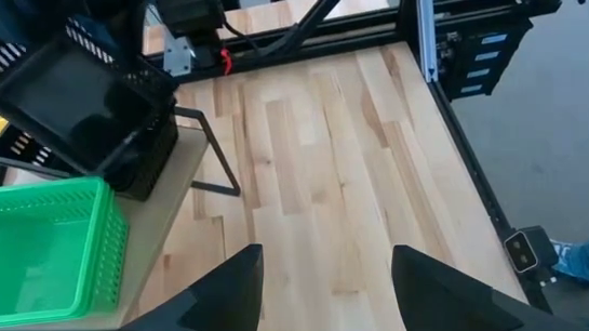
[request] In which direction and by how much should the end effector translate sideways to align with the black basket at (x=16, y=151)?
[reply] left 11.0 inches
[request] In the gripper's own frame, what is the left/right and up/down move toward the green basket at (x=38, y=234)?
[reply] left 10.4 inches; down 3.7 inches
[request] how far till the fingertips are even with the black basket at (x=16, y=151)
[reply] about 9.0 inches
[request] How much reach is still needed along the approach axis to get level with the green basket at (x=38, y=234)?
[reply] about 8.2 inches
